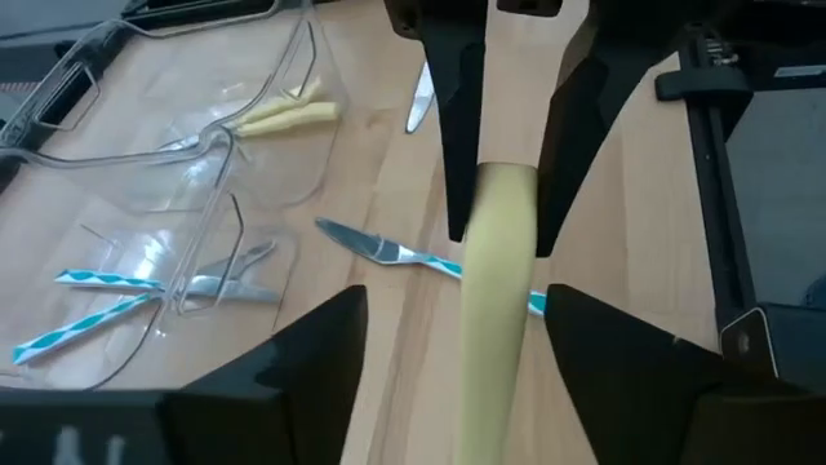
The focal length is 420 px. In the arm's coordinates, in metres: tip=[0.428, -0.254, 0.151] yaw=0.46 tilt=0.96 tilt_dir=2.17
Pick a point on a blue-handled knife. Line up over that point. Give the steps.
Blue-handled knife: at (389, 249)
Where the gripper would land: (457, 317)
Offset right in the image ≈ -0.061 m
Offset up in the image ≈ 0.118 m
Image right, in the arm's axes = (cos(yaw), sin(yaw)) = (cos(0.46), sin(0.46)) = (0.896, 0.444)
Image up, in the arm's axes = (-sin(yaw), cos(yaw)) = (-0.444, 0.896)
Move = offset right * image right + offset up * image up = -0.061 * (0.896, 0.444) + 0.118 * (-0.444, 0.896) = (-0.107, 0.079) m
Target = tip + move = (0.428, -0.254) + (-0.107, 0.079) = (0.321, -0.175) m
Length of the move = sqrt((-0.107)^2 + 0.079^2) = 0.133 m
Lined up before the move (within 0.02 m)? 0.133 >= 0.02, so no
